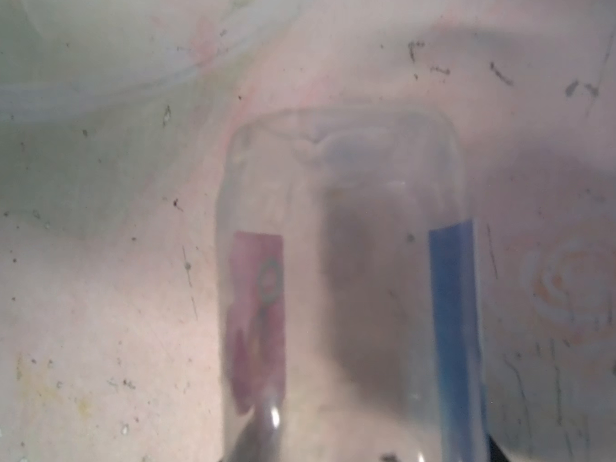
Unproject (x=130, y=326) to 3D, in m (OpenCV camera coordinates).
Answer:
(-0.079, 0.041, 0.156)

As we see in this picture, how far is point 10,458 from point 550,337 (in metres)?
0.263

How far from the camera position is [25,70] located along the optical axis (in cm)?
18.4

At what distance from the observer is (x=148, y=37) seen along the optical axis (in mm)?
155

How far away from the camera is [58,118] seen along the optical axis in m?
0.175

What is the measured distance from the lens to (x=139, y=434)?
0.153 meters

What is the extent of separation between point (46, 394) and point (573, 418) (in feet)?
0.765

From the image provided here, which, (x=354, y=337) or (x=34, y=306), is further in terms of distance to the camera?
(x=34, y=306)

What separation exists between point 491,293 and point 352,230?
5.3cm

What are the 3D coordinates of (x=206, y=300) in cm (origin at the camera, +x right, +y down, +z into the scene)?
(-4.2, 2.8, 14.0)

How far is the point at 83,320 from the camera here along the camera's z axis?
0.547 ft

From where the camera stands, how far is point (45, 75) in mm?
179

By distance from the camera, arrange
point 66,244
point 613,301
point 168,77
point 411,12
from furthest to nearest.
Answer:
point 66,244
point 168,77
point 411,12
point 613,301

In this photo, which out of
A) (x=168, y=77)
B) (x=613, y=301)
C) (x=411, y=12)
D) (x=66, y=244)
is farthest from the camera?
(x=66, y=244)

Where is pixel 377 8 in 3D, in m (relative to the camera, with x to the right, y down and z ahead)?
(0.027, -0.077, 0.114)

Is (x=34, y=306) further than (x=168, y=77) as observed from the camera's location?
Yes

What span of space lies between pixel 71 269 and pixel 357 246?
0.144 meters

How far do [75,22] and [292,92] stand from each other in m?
0.122

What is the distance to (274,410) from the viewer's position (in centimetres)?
12.7

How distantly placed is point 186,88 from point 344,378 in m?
0.132

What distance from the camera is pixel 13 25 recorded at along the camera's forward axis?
0.188 meters

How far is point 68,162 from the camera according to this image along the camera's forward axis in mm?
172
